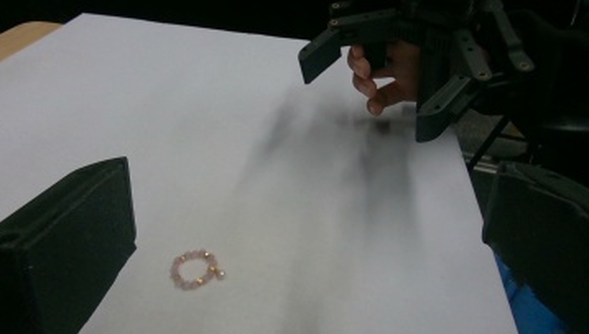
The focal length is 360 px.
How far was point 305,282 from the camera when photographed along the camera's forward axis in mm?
224

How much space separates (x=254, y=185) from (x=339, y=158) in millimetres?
80

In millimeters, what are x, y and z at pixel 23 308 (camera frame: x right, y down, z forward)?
(-43, 23, 54)

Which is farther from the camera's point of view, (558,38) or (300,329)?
(558,38)

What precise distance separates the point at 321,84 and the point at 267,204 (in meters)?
0.19

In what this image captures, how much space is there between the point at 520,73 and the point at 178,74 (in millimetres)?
319

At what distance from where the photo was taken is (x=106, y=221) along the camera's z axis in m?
0.07

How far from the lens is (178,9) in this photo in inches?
39.37

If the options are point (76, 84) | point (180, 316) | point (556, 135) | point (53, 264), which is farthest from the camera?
point (76, 84)

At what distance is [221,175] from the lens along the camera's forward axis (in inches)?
11.14

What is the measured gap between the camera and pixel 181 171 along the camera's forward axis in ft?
0.92

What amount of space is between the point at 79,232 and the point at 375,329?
18.5 cm

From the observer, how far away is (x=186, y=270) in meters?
0.22

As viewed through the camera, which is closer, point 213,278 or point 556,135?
point 213,278

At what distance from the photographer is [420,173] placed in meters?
0.31

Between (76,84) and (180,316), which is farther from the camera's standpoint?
(76,84)

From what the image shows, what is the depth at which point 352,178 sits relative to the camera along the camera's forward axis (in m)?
0.29

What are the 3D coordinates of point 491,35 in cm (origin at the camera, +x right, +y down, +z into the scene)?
(12.5, -8.4, 23.1)

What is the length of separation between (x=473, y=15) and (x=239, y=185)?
20.0 cm

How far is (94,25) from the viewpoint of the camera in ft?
1.53

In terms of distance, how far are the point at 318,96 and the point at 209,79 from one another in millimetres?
120

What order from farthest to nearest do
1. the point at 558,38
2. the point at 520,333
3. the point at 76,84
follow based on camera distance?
the point at 76,84
the point at 558,38
the point at 520,333

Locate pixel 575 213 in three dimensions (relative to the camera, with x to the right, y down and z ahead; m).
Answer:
(0.050, 0.008, 0.067)
